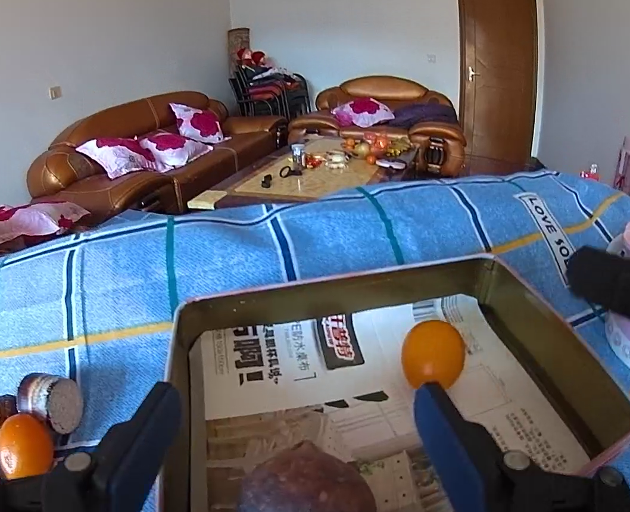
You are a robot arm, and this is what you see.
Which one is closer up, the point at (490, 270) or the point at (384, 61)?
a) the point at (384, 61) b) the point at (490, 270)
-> b) the point at (490, 270)
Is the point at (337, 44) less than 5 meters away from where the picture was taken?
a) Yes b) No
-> a) Yes
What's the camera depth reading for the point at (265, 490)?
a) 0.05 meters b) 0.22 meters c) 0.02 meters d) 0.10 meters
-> d) 0.10 meters
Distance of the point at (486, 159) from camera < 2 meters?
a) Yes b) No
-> b) No
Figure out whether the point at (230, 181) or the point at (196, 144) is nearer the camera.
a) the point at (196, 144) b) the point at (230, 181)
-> b) the point at (230, 181)
